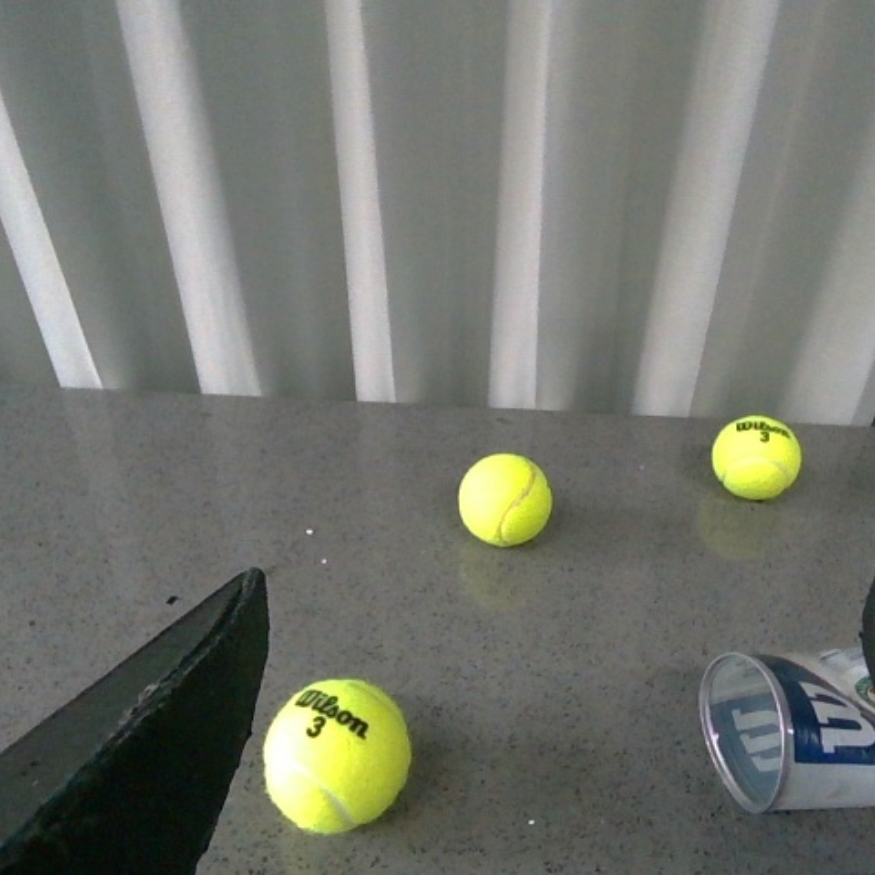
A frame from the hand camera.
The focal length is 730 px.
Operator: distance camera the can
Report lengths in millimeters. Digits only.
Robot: 317
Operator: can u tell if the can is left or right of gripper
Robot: right
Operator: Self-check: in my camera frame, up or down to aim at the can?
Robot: down
